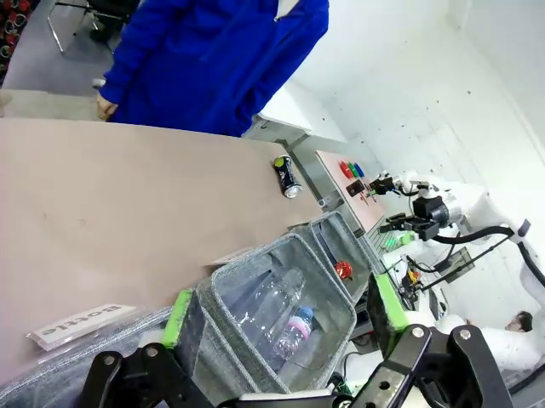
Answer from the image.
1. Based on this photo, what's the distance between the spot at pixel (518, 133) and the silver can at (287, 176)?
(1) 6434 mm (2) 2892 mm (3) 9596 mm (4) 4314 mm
2
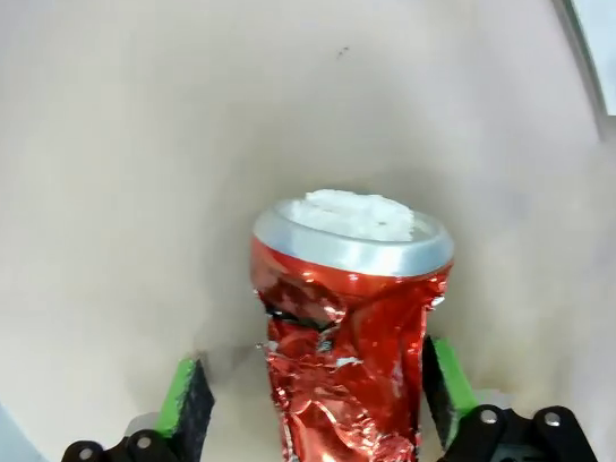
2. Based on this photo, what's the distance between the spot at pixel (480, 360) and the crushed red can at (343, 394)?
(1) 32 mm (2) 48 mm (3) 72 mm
3
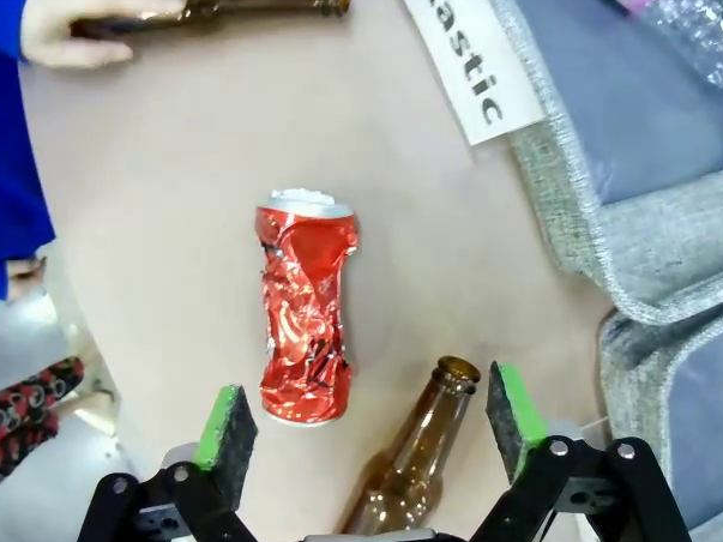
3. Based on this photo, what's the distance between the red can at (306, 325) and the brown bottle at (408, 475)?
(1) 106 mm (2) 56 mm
1
